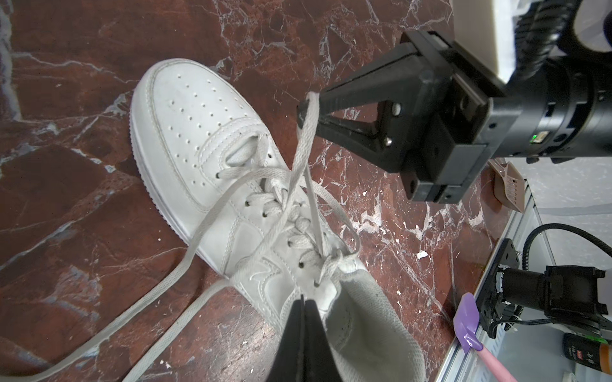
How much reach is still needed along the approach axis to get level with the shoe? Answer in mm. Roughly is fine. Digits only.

66

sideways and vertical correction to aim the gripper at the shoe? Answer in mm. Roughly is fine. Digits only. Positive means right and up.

(-48, 18)

